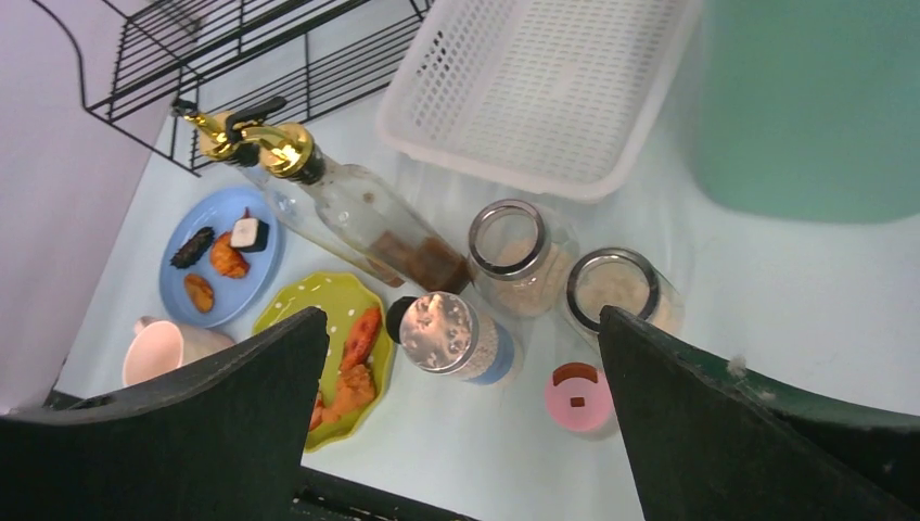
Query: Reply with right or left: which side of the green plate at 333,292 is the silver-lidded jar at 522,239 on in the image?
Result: right
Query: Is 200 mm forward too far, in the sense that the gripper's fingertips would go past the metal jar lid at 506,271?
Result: yep
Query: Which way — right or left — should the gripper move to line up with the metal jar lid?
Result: right
